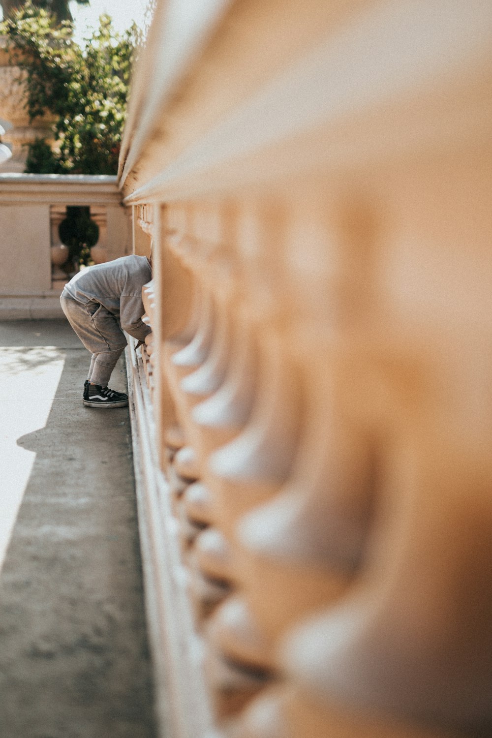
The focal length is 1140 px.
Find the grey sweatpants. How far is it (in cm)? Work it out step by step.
Pixel: (96, 336)
Opposite edges: (64, 292), (108, 381)
Apparent size = √((108 - 64)² + (381 - 292)²) = 99 px
True size ≈ 36.0 cm
Depth = focal length · true size / apparent size = 1140 · 36.0 / 99 = 414.5 cm
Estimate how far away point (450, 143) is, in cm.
172.4
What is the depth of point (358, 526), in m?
1.917
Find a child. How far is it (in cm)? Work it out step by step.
Pixel: (107, 319)
Opposite edges: (97, 406), (114, 260)
Apparent size = √((114 - 97)² + (406 - 260)²) = 147 px
True size ≈ 52.3 cm
Depth = focal length · true size / apparent size = 1140 · 52.3 / 147 = 405.6 cm
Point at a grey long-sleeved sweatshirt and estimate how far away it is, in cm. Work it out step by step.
Pixel: (116, 290)
Opposite edges: (82, 269), (150, 328)
Apparent size = √((150 - 82)² + (328 - 269)²) = 90 px
True size ≈ 31.0 cm
Depth = focal length · true size / apparent size = 1140 · 31.0 / 90 = 392.7 cm
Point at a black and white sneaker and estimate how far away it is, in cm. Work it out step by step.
Pixel: (103, 396)
Opposite edges: (83, 392), (128, 401)
Apparent size = √((128 - 83)² + (401 - 392)²) = 46 px
True size ≈ 16.3 cm
Depth = focal length · true size / apparent size = 1140 · 16.3 / 46 = 404.0 cm
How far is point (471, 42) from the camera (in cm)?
170.0
